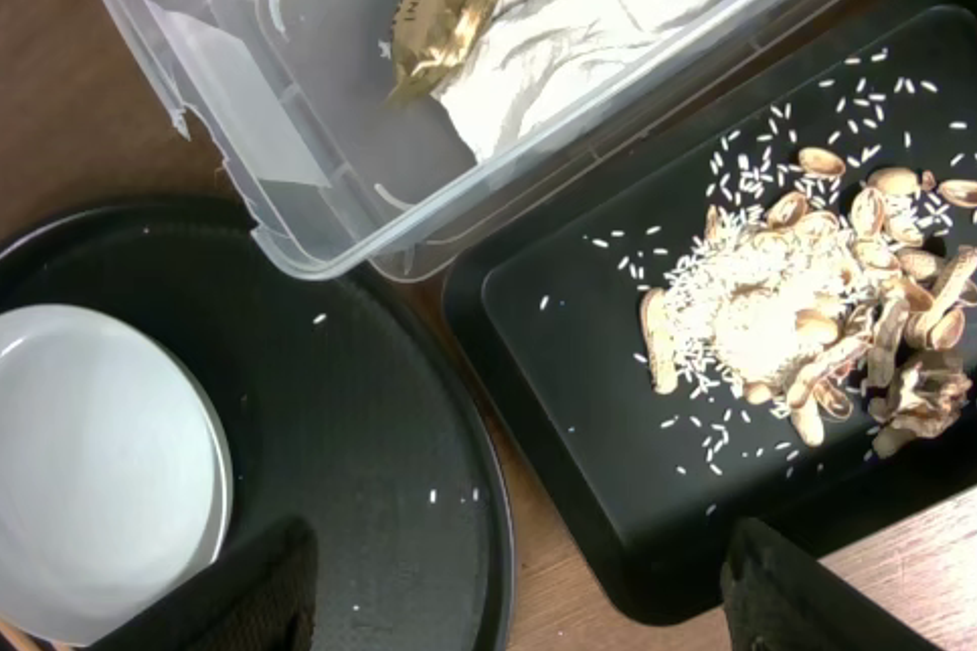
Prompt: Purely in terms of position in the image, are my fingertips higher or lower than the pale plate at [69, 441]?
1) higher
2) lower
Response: 2

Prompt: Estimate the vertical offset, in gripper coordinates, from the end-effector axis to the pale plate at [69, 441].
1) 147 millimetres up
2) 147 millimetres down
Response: 2

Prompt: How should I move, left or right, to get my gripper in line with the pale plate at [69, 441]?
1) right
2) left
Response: 2

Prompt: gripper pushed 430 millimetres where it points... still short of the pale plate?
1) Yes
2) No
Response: 2

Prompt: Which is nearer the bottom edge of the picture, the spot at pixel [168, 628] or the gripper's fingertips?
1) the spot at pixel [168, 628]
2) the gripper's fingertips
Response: 1

